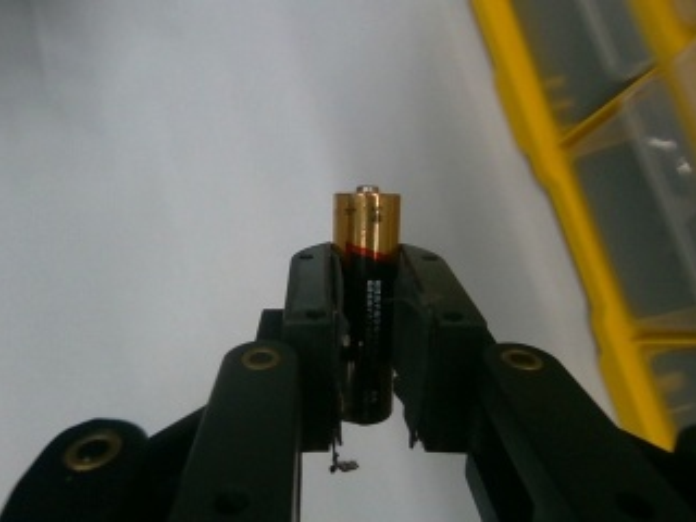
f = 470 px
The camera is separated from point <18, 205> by 28 cm.
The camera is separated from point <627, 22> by 22 cm.
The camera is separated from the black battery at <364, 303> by 9 cm.
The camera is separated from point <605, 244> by 28 cm.
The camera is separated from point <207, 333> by 28 cm.
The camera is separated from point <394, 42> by 32 cm.
